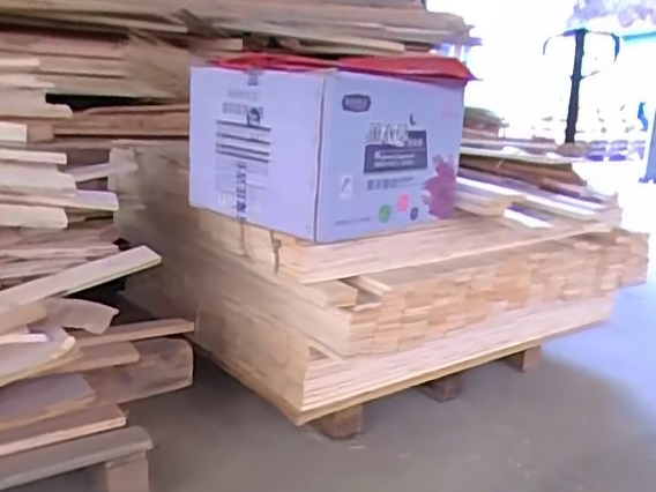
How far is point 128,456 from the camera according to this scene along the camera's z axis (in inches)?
50.56

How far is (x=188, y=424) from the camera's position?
157.6cm

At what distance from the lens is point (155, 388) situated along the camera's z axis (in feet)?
4.787

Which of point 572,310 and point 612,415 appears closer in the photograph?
point 612,415

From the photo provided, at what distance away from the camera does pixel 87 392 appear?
118.2 cm

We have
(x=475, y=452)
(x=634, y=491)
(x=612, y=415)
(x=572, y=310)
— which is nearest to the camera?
(x=634, y=491)

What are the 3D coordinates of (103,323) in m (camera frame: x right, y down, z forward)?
(-0.398, 0.138, 1.185)

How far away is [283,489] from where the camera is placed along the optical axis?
1.453 meters

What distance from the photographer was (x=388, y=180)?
1313mm

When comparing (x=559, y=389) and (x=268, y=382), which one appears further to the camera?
(x=559, y=389)

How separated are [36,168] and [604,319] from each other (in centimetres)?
175.1

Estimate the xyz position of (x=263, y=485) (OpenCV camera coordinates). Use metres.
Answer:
(-0.139, 0.519, 1.446)

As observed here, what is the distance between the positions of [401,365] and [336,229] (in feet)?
1.708

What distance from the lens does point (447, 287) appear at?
4.780 feet

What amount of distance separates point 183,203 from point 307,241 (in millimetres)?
701

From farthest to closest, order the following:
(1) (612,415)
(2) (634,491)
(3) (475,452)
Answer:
(1) (612,415) > (3) (475,452) > (2) (634,491)

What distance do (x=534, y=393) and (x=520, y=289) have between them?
13.29 inches

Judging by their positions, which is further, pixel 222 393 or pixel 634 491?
pixel 222 393

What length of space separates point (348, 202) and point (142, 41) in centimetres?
154.5

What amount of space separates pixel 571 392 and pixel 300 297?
3.277 feet

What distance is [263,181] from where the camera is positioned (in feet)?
4.187

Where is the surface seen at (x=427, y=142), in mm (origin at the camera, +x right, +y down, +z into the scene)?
(210, -217, 1401)

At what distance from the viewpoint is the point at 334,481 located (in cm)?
151.0
